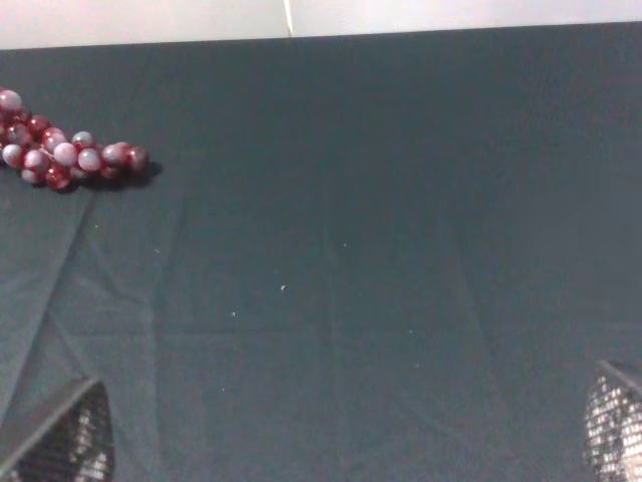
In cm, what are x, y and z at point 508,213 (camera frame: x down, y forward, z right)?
(-2.2, 47.8, 14.4)

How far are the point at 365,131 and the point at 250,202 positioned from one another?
0.423ft

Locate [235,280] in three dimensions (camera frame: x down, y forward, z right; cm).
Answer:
(2.8, 45.2, -6.5)

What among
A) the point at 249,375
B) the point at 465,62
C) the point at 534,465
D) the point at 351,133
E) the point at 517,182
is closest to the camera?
the point at 534,465

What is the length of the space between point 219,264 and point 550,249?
0.246m

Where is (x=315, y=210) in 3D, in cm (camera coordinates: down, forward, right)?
(-2.6, 49.3, -0.6)

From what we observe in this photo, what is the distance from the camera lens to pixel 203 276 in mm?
456

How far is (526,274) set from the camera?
17.29 inches

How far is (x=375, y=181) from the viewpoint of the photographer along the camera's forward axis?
0.510 meters

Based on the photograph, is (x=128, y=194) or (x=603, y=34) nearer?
(x=128, y=194)

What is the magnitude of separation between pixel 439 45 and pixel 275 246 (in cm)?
30.4

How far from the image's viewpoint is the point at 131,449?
374 mm

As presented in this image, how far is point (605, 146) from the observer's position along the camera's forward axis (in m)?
0.520

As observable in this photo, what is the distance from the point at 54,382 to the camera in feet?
1.335

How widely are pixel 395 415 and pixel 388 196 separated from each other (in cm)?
18.8

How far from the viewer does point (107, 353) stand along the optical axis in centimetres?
41.8

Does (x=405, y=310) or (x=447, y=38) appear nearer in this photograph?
(x=405, y=310)

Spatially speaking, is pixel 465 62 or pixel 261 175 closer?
pixel 261 175

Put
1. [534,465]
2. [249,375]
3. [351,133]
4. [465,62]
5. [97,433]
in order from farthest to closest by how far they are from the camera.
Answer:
[465,62] → [351,133] → [249,375] → [534,465] → [97,433]

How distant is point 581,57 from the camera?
1.981 ft

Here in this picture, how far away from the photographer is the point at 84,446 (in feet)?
0.332

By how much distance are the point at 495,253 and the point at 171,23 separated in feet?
1.395

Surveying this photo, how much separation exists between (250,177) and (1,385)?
0.792 ft
